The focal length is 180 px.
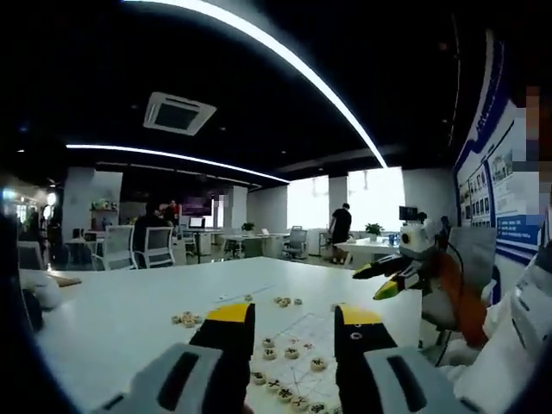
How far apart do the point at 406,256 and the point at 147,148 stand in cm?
443.2

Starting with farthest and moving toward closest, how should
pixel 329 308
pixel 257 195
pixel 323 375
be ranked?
pixel 257 195, pixel 329 308, pixel 323 375

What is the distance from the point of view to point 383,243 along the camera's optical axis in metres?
2.431

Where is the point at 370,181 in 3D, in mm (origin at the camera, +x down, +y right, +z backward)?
(-1159, 2257, -4601)

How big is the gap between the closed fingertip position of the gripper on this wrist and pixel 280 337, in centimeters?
32.0

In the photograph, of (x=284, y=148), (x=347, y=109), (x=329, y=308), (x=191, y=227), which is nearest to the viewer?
(x=329, y=308)

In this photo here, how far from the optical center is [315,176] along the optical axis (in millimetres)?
5669

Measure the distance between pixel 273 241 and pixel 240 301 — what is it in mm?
3927

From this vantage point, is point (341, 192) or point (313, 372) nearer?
point (313, 372)

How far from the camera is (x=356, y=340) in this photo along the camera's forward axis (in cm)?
6.7

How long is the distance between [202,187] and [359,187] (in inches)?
197.21

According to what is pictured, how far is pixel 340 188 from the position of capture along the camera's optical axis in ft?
16.940

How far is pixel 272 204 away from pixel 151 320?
6.347 m

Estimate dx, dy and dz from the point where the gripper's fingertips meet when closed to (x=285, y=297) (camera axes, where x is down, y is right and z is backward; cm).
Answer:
(20.3, -0.7, -46.2)

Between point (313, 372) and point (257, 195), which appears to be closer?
point (313, 372)

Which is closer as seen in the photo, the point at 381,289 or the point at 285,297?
the point at 381,289

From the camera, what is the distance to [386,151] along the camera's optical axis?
355.0cm

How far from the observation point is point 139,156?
331.8 centimetres

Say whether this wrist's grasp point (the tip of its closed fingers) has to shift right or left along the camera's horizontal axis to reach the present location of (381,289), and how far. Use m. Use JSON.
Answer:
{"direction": "right", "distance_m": 0.167}

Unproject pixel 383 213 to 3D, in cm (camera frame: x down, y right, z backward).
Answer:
(-26.3, 248.4, -434.1)

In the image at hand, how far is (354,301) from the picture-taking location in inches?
21.95

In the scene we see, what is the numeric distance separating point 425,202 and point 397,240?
96.40 inches

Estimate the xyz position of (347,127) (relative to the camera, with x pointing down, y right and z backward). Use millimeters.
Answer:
(-1794, 1087, -2939)

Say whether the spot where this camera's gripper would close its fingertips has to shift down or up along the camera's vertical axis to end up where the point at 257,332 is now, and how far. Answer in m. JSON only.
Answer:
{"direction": "down", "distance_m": 0.212}

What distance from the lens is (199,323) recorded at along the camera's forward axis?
15.26 inches

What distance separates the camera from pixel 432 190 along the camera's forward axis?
351.6 cm

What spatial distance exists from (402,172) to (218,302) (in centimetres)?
504.8
